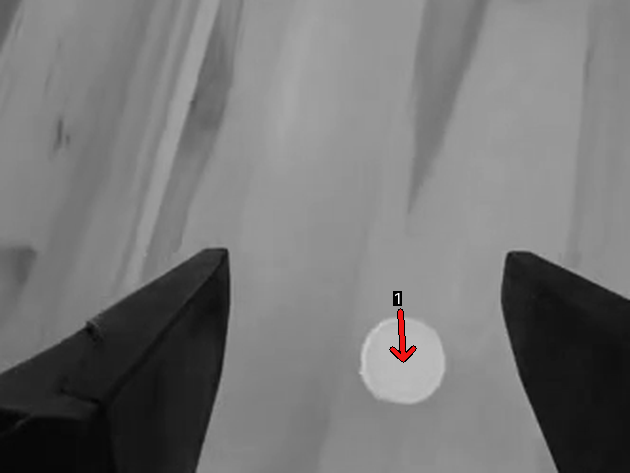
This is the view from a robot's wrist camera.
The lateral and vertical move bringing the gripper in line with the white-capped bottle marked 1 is 0.6 in right and 2.5 in down.
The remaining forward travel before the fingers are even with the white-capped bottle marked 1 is 2.5 in.
